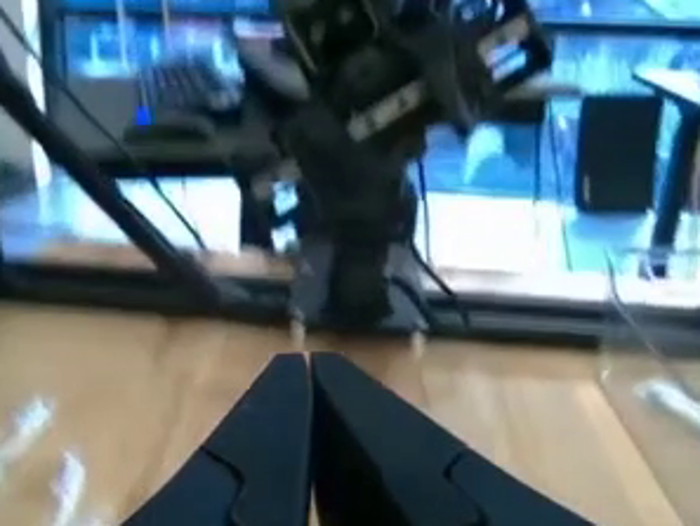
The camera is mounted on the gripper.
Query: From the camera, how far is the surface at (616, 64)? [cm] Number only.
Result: 365.2
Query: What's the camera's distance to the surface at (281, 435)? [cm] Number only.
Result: 7.7
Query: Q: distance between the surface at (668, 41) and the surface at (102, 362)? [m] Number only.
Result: 3.568
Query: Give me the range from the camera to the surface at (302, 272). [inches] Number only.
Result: 29.3
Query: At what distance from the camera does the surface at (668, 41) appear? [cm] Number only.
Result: 361.2
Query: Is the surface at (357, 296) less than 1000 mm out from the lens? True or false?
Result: True
